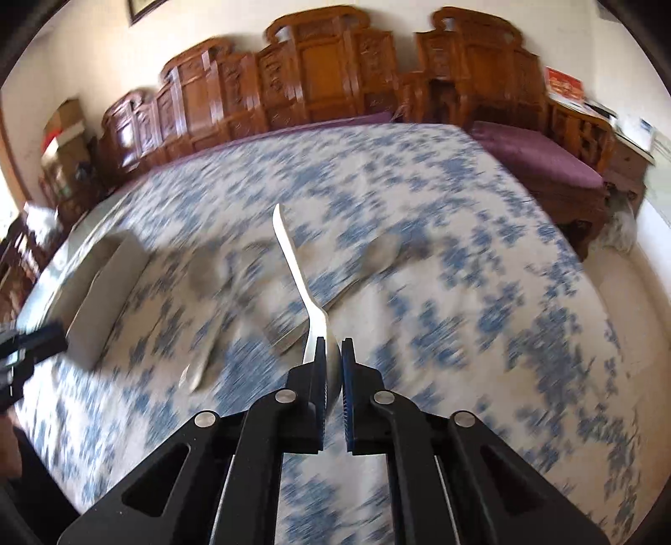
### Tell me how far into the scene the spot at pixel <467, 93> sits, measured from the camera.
approximately 19.4 in

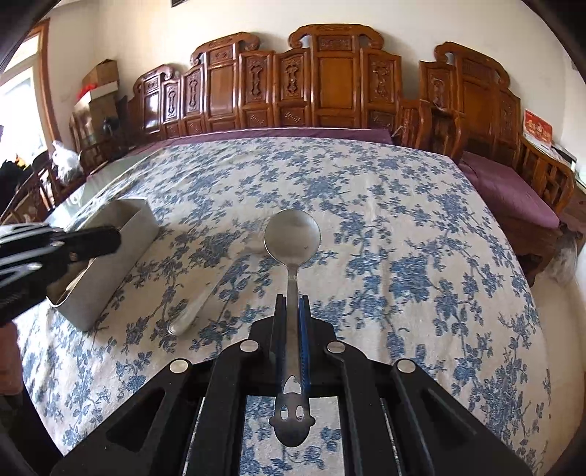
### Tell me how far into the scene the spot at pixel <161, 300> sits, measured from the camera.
approximately 8.4 in

